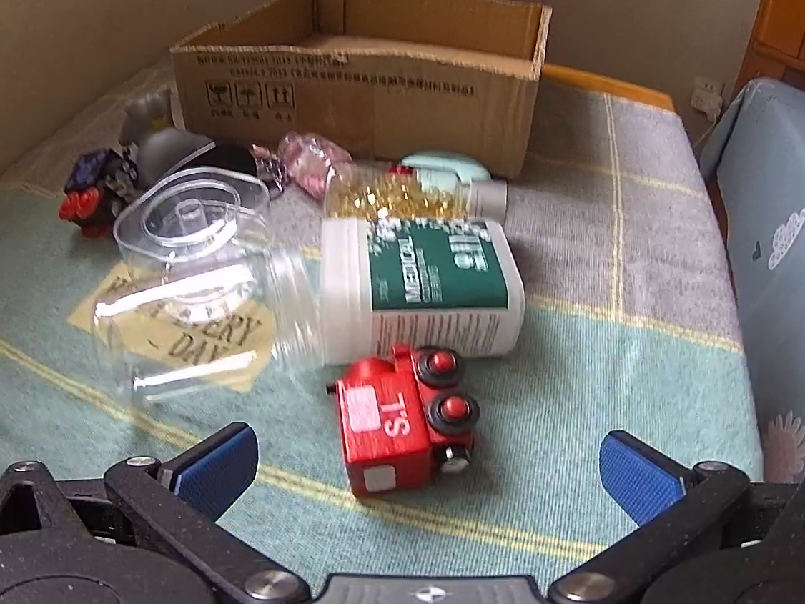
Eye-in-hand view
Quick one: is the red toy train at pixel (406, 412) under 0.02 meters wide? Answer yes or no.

No.

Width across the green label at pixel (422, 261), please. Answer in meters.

0.05

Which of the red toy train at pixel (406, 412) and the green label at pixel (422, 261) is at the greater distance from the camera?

green label

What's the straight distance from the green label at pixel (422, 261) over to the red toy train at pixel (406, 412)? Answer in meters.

0.07

